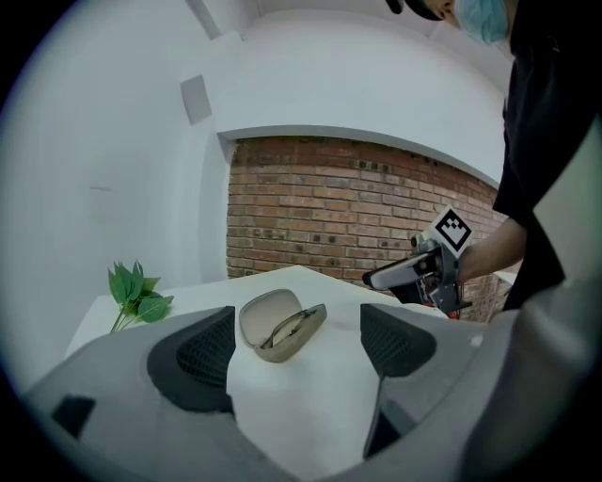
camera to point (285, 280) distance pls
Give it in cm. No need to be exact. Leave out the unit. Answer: 53
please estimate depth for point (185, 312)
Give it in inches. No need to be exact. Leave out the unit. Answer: 10
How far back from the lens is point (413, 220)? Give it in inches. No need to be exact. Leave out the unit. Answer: 26
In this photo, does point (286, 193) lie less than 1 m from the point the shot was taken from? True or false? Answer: true
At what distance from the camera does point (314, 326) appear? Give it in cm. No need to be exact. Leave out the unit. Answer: 23
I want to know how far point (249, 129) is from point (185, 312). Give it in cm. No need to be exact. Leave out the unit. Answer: 76
